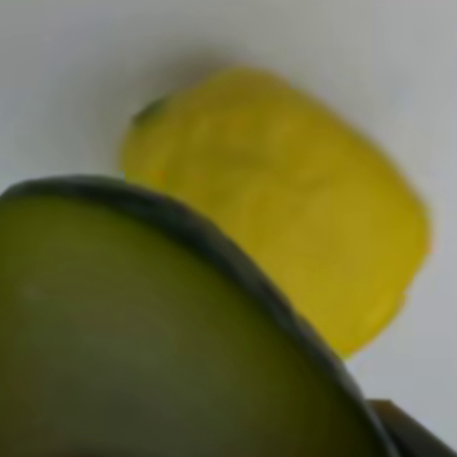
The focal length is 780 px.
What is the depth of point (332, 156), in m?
0.182
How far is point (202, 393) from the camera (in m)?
0.083
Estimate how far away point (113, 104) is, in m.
0.217
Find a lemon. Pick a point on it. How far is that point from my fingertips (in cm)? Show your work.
Where the fingertips would meet: at (153, 428), depth ≈ 12.4 cm
Lemon: at (241, 146), depth ≈ 18.0 cm
Ahead = object depth - fingertip depth = 18.0 - 12.4 = 5.6 cm
Right of the fingertips ≈ 2.2 cm
Down from the fingertips ≈ -5.1 cm
Straight-line distance = √(ahead² + right² + down²) = √(5.6² + 2.2² + (-5.1)²) = 7.9 cm
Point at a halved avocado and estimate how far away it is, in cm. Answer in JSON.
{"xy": [101, 330], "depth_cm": 8.3}
